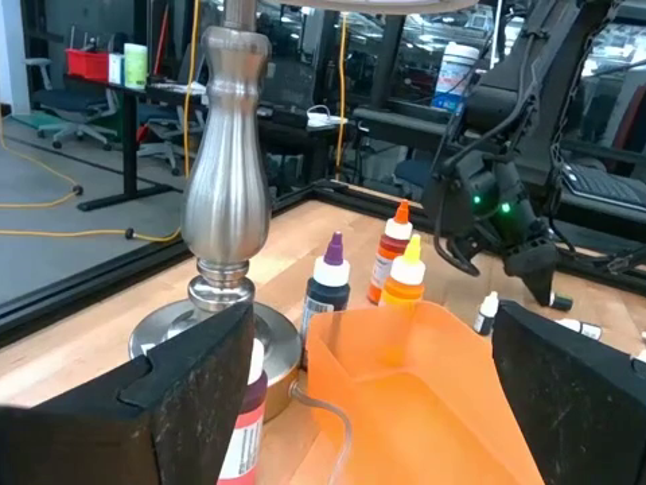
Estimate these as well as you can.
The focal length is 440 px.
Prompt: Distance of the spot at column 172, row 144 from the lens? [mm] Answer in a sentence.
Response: The camera's distance to the spot at column 172, row 144 comes out to 3491 mm.

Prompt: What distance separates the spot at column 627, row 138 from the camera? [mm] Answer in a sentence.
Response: The estimated depth of the spot at column 627, row 138 from the camera is 2556 mm.

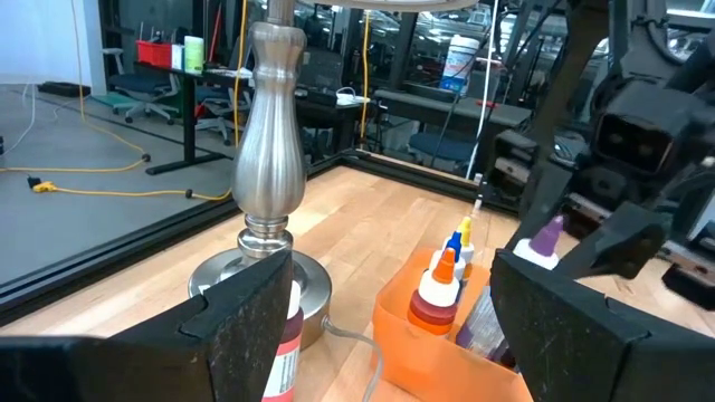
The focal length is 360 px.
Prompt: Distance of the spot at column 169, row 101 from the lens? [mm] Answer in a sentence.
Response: The camera's distance to the spot at column 169, row 101 comes out to 3832 mm.

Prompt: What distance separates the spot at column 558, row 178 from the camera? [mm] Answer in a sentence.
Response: The estimated depth of the spot at column 558, row 178 from the camera is 271 mm.

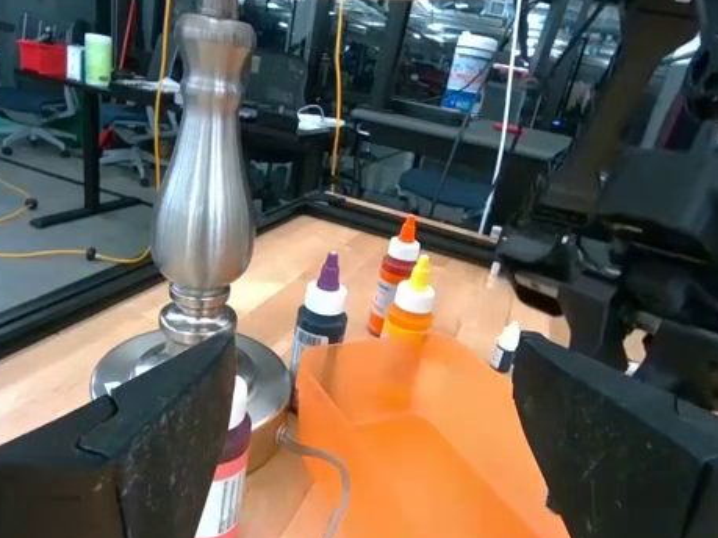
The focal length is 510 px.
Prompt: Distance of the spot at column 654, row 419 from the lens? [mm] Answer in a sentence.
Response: The camera's distance to the spot at column 654, row 419 comes out to 69 mm.

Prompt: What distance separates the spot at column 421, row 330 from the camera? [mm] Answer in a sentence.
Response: The estimated depth of the spot at column 421, row 330 from the camera is 384 mm.

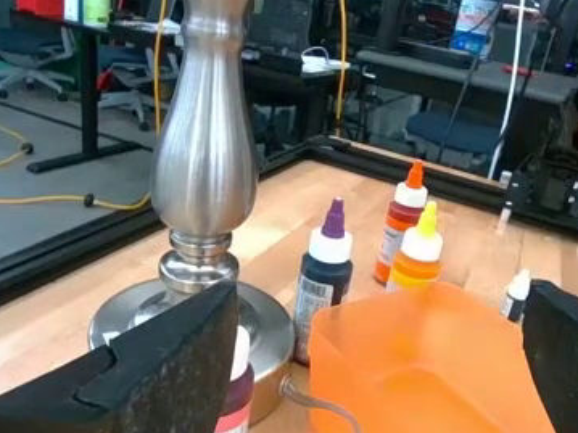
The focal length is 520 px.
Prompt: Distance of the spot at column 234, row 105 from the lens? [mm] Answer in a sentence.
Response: The camera's distance to the spot at column 234, row 105 comes out to 283 mm.

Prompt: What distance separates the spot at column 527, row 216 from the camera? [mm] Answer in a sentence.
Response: The estimated depth of the spot at column 527, row 216 from the camera is 711 mm.

